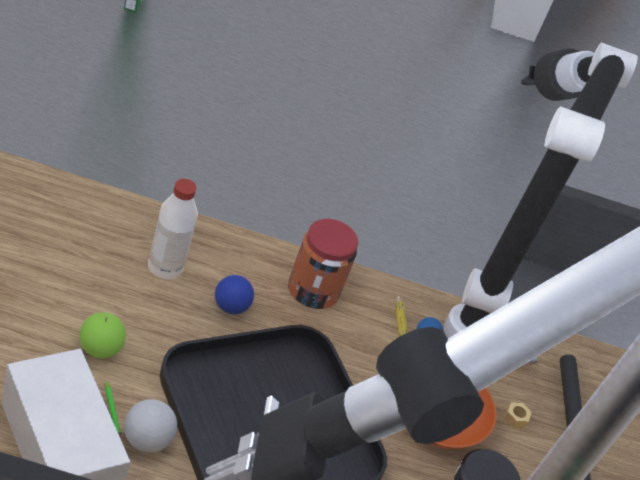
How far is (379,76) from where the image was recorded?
372.1 centimetres

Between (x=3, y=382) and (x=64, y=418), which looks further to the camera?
(x=3, y=382)

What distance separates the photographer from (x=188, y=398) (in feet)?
5.462

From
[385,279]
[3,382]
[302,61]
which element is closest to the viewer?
[3,382]

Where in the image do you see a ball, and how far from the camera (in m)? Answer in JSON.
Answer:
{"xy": [234, 294], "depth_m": 1.752}

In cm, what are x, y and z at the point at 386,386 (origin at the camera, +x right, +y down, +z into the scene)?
(5.5, 12.1, 102.7)

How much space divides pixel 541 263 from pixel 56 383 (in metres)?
2.003

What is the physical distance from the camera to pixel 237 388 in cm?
169.8

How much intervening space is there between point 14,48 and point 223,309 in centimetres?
186.1

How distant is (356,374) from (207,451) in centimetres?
26.7

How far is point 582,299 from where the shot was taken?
3.423 feet

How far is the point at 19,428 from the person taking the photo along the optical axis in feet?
5.014

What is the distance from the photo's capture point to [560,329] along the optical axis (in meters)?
1.039

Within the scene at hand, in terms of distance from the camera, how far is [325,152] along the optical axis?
3413 millimetres

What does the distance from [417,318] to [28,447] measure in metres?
0.638

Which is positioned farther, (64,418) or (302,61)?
(302,61)

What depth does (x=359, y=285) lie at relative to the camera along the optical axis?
1.898 meters

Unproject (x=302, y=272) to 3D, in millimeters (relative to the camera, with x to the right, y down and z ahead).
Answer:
(-25, 47, 1800)
